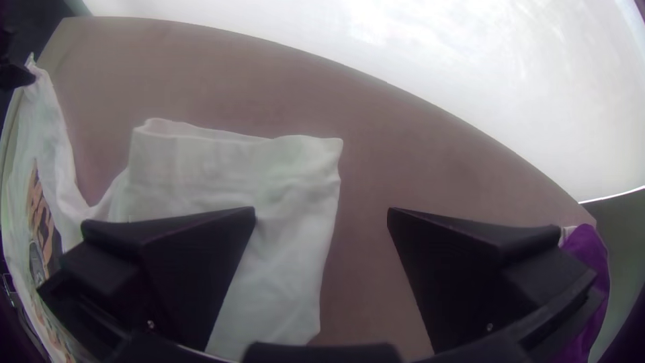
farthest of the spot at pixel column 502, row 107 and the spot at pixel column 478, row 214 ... The spot at pixel column 502, row 107.
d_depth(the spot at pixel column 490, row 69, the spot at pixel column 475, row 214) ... 34 millimetres.
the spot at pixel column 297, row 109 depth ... 145 millimetres.
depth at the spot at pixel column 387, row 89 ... 152 millimetres.
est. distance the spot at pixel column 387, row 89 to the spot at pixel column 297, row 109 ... 63 millimetres.
